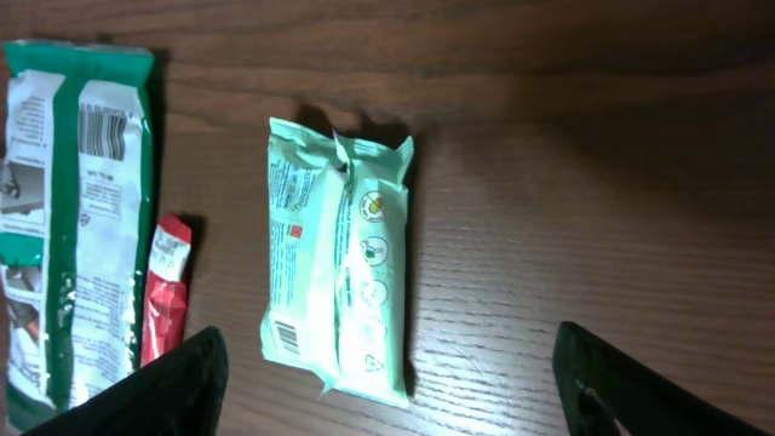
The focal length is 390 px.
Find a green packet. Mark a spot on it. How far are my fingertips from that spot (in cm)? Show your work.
Where the fingertips would meet: at (383, 360), depth ≈ 9.5 cm
Green packet: at (332, 325), depth ≈ 18.2 cm
Ahead = object depth − fingertip depth = 18.2 − 9.5 = 8.7 cm
Right of the fingertips ≈ -2.4 cm
Down from the fingertips ≈ 1.6 cm
Distance = √(ahead² + right² + down²) = √(8.7² + (-2.4)² + 1.6²) = 9.2 cm
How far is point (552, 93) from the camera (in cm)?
16.0
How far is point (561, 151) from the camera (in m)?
0.161
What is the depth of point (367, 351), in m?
0.181
